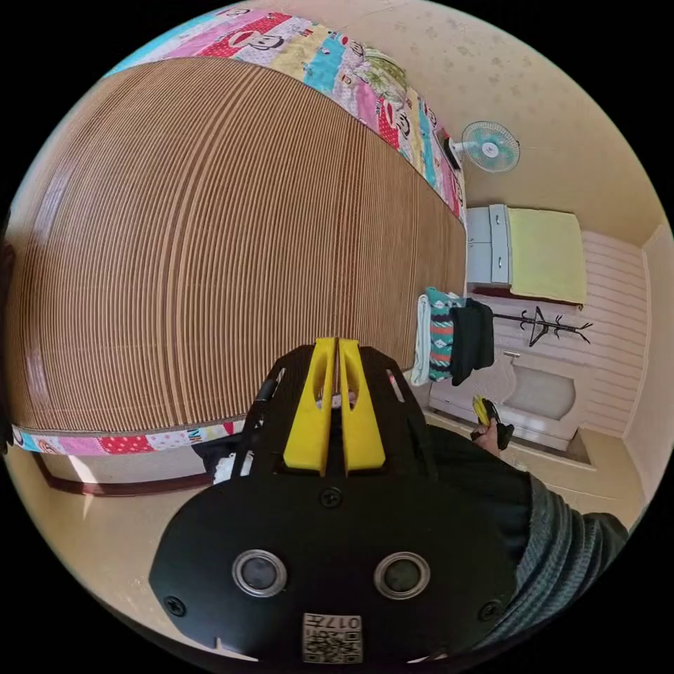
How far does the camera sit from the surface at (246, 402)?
approximately 38.6 centimeters
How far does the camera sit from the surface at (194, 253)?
approximately 27.0 centimeters
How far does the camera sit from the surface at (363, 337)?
approximately 58.3 centimeters
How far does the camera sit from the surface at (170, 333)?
approximately 27.0 centimeters
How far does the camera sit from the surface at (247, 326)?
approximately 36.6 centimeters
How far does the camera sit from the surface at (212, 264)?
approximately 29.5 centimeters
